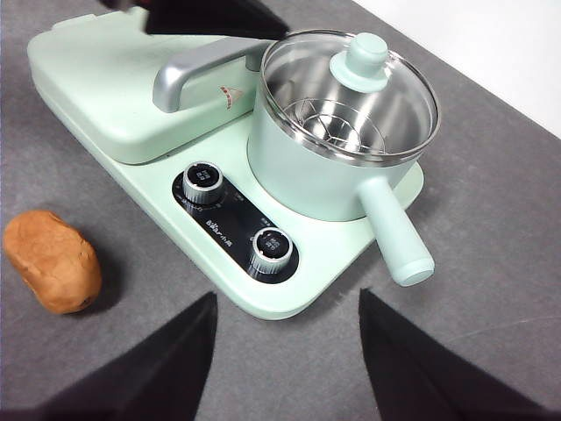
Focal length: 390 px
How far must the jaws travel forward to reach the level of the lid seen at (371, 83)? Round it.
The approach depth from the fingertips to the lid seen at (371, 83) is about 22 centimetres.
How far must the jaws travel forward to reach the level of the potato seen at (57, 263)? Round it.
The approach depth from the fingertips to the potato seen at (57, 263) is about 16 centimetres.
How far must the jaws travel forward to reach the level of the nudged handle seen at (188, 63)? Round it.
The approach depth from the fingertips to the nudged handle seen at (188, 63) is about 25 centimetres.
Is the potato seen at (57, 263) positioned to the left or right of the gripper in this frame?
In the photo, the potato seen at (57, 263) is found to the left of the gripper.
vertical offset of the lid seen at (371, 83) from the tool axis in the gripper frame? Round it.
The up/down offset of the lid seen at (371, 83) from the tool axis, in the gripper's own frame, is 5 centimetres up.
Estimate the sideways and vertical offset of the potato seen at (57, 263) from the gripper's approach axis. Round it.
To line the gripper up with the potato seen at (57, 263) in its own frame, it should move 17 centimetres left and 7 centimetres down.
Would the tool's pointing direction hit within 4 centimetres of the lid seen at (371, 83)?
No.
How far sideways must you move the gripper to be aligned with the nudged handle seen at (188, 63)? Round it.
The left-right offset of the nudged handle seen at (188, 63) with respect to the end effector is 8 centimetres left.
